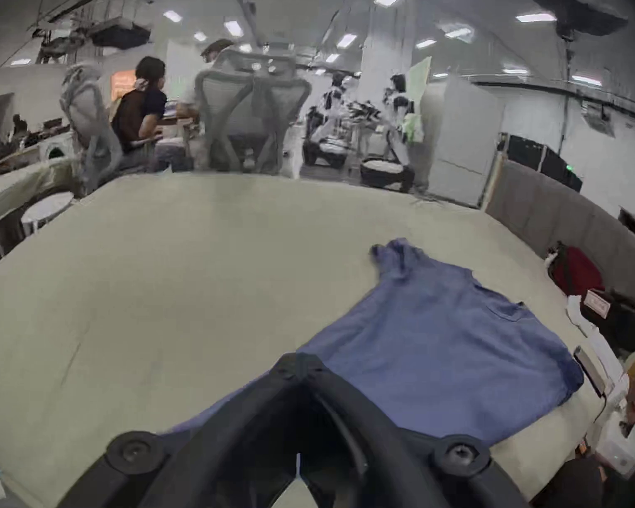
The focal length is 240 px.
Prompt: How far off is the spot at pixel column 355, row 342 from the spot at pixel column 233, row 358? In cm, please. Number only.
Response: 16.5

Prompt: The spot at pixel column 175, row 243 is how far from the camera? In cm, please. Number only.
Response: 45.2

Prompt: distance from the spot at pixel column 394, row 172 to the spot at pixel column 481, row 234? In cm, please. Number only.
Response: 216.3

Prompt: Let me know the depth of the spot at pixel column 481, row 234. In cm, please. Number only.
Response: 83.2

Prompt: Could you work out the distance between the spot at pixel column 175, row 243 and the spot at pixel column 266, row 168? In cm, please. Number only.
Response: 82.6

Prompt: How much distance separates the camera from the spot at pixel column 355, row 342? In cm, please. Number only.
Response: 31.4

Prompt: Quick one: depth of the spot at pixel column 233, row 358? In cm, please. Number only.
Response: 26.6

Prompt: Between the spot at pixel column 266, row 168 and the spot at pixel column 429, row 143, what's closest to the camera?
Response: spot at pixel column 266, row 168

